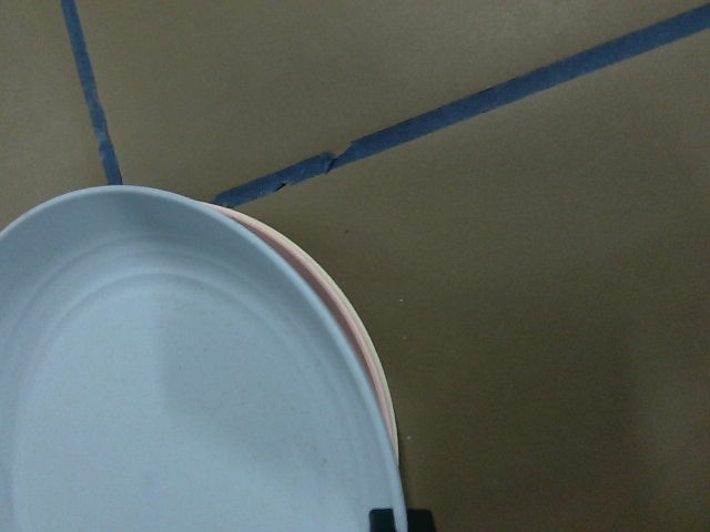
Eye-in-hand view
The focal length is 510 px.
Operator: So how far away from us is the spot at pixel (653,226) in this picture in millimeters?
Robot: 215 millimeters
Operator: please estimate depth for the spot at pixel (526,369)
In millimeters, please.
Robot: 229 millimeters
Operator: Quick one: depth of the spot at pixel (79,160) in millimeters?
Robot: 300 millimeters
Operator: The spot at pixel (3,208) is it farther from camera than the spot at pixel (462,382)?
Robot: yes
